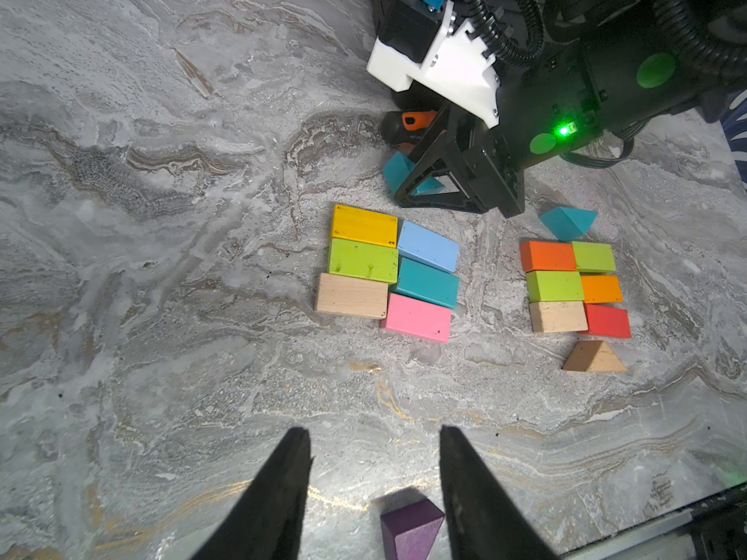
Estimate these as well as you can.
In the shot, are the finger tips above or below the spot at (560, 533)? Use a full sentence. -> In the shot, the finger tips are above the spot at (560, 533).
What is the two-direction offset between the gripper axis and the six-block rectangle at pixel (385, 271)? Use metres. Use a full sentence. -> To center the six-block rectangle at pixel (385, 271) on the tool axis, the gripper moves 0.009 metres right and 0.044 metres down.
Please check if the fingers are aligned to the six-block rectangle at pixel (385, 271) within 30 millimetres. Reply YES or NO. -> NO
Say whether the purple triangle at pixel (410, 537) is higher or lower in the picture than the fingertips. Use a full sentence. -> In the picture, the purple triangle at pixel (410, 537) appears lower than the fingertips.
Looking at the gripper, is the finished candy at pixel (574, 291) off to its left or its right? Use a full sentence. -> With the gripper as reference, the finished candy at pixel (574, 291) sits to the right.
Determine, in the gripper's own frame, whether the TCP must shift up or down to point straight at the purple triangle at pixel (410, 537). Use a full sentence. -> To aim directly at the purple triangle at pixel (410, 537), the end effector must shift, in its own frame, down.
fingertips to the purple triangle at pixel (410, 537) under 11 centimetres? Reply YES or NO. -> NO
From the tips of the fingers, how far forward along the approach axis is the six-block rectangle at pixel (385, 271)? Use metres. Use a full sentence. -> In the pointing direction, the distance still to close between the jaws and the six-block rectangle at pixel (385, 271) is 0.186 metres.
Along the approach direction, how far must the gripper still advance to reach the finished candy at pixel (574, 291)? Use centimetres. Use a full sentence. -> The approach-axis offset between the TCP and the finished candy at pixel (574, 291) is 22.9 centimetres.
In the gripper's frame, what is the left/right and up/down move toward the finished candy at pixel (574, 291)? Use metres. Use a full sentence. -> To line the gripper up with the finished candy at pixel (574, 291) in its own frame, it should move 0.211 metres right and 0.089 metres down.
